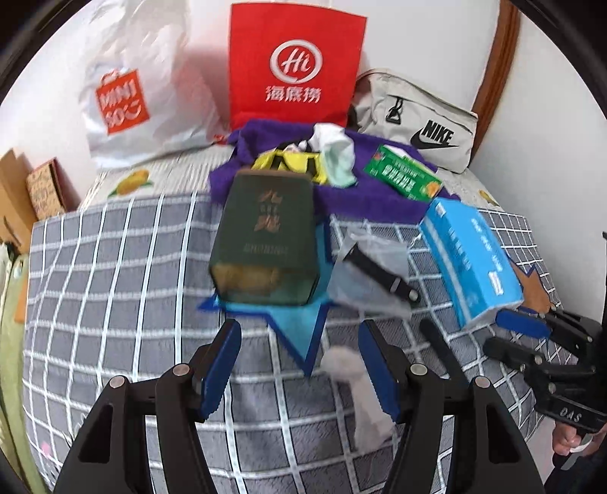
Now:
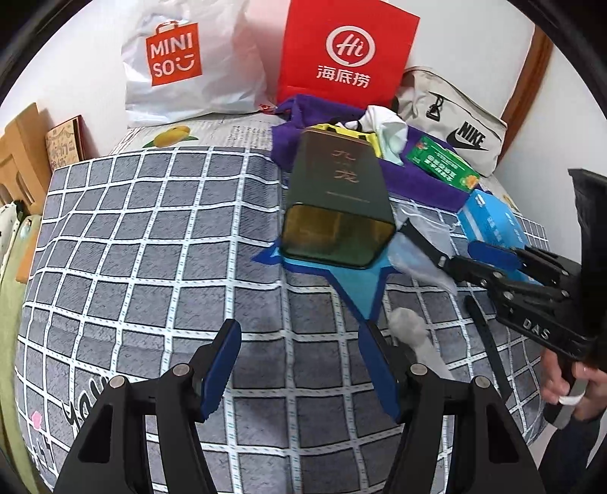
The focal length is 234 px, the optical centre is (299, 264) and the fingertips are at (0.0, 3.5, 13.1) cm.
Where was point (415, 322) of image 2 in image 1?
[350, 360]
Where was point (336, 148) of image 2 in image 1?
[265, 190]
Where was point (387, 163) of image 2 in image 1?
[329, 189]
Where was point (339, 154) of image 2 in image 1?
[265, 198]
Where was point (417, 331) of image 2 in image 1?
[351, 369]
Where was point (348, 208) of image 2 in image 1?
[263, 262]
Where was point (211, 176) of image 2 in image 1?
[162, 228]
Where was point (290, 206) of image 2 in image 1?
[214, 264]
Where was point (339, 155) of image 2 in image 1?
[265, 199]
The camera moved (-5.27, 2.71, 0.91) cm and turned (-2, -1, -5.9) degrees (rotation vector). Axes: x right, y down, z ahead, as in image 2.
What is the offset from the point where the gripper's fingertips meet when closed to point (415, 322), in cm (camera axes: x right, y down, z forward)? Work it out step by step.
Same point in image 1: (350, 360)
Lens distortion: too large to triangulate
Depth ~ 15.1 cm
Right of the camera ~ 8.4 cm
Down from the camera ~ 4.2 cm
Offset = (right, down, depth) - fingertips = (8.4, 4.2, 15.1) - (0.0, 3.5, 13.1) = (8.4, 0.7, 2.0) cm
Is that point where the fingertips would close? no
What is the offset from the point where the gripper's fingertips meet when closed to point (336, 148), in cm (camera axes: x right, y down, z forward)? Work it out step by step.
Same point in image 1: (265, 190)
Lens distortion: too large to triangulate
Depth ~ 18.6 cm
Right of the camera ~ 3.3 cm
Down from the camera ~ -10.1 cm
Offset = (right, down, depth) - fingertips = (3.3, -10.1, 18.6) - (0.0, 3.5, 13.1) = (3.3, -13.6, 5.5) cm
Is that point where the fingertips would close? no
